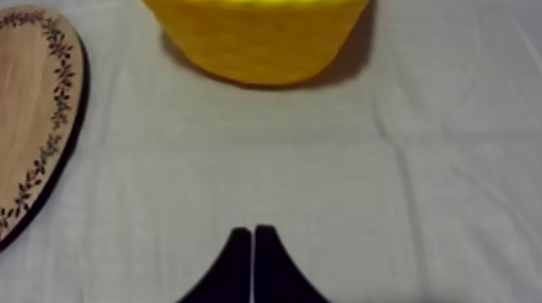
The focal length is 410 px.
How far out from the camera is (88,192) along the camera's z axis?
0.990 feet

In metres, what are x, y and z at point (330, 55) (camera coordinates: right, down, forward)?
(0.046, -0.073, 0.306)

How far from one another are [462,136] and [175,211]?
0.762ft

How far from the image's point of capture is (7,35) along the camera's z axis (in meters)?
0.378

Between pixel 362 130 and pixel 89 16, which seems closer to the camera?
pixel 362 130

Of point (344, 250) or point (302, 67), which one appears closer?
point (344, 250)

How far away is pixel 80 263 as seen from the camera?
0.907 ft

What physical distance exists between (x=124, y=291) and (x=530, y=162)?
335 mm

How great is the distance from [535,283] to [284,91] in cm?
25.3

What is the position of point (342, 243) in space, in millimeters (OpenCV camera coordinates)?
(49, 63, 277)

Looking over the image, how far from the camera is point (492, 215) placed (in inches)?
10.96

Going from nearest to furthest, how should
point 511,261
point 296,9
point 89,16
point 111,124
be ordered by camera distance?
point 296,9 → point 511,261 → point 111,124 → point 89,16

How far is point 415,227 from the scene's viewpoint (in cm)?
27.9

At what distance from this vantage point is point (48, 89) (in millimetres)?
335

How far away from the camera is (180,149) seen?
0.314m

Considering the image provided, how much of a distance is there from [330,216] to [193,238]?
0.098m

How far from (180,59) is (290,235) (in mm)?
183

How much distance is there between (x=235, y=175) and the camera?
11.93 inches

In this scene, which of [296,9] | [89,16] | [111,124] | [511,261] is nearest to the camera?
[296,9]

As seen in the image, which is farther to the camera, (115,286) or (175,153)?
(175,153)

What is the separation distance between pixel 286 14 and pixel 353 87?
4.35 inches

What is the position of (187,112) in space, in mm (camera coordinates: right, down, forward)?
(-67, -31, 328)

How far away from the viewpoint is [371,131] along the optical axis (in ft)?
1.030
